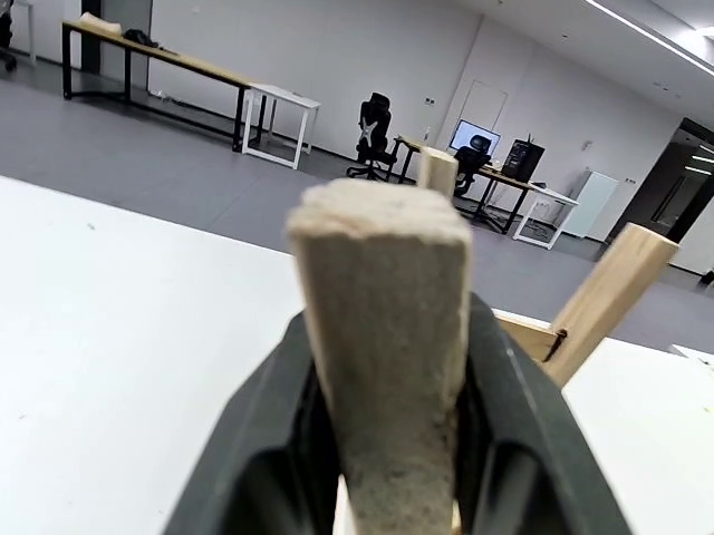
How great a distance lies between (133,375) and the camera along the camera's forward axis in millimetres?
264

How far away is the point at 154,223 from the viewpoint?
1.461 feet

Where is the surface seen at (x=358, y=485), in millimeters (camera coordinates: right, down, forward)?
(-3, 42, 71)

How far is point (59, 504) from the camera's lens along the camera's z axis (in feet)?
0.602

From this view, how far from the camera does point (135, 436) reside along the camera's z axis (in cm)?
22.8

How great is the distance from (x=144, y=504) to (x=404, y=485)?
0.697 feet

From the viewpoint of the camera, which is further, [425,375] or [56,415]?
[56,415]

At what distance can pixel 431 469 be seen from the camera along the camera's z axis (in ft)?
0.216

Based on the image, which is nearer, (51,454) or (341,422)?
(341,422)

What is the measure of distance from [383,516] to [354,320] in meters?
0.050

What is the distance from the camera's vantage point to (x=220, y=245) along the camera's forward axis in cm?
45.6

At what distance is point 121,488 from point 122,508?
12 mm

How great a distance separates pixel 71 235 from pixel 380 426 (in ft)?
1.521

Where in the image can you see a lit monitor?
(461,135)

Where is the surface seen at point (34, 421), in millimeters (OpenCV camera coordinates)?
(-215, 88, 212)

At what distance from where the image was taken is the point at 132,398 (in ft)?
0.816

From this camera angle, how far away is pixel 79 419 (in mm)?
224
